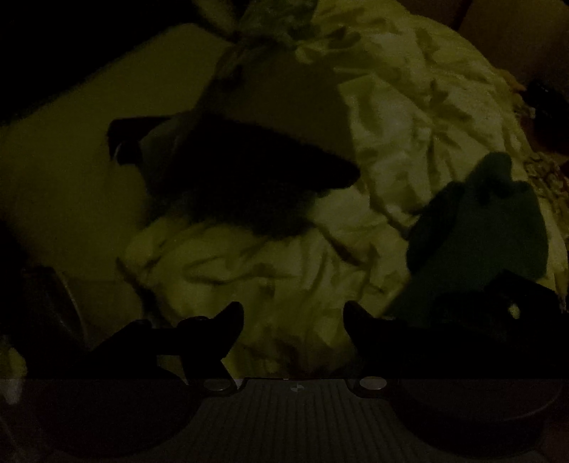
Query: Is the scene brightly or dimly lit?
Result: The scene is dimly lit, with large areas in deep shadow.
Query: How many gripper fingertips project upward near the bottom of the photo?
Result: Two gripper fingertips project upward.
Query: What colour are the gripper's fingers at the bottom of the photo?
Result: The gripper's fingers are black.
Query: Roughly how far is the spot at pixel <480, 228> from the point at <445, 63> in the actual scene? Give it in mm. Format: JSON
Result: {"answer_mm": 506}
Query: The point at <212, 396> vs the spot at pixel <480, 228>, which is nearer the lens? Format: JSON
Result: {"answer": "point at <212, 396>"}
